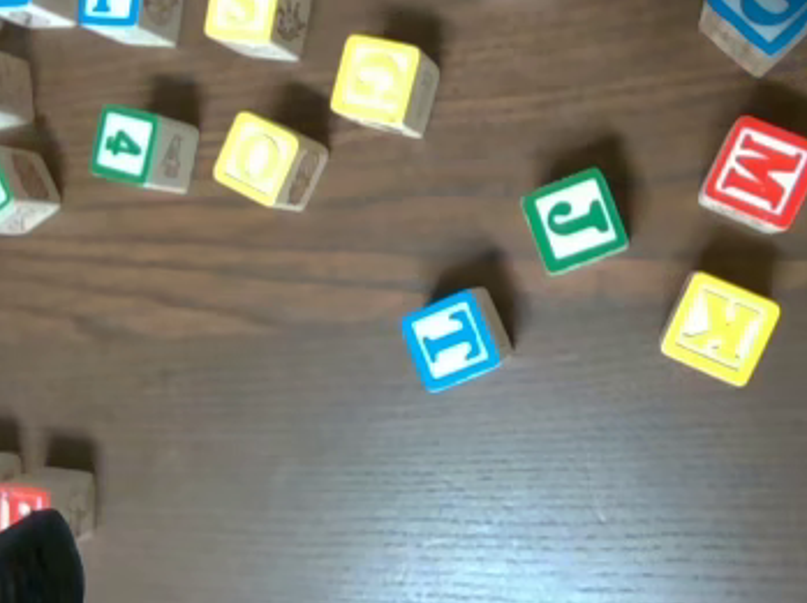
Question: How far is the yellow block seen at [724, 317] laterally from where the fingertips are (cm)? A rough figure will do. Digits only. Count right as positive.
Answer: 10

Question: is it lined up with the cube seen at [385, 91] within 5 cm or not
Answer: yes

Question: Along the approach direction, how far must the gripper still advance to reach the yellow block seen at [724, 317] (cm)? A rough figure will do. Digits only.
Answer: 15

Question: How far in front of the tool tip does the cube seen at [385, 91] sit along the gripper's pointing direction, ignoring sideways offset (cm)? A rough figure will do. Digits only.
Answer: 21

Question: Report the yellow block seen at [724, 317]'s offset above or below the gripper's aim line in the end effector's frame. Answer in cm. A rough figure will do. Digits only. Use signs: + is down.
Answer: 5

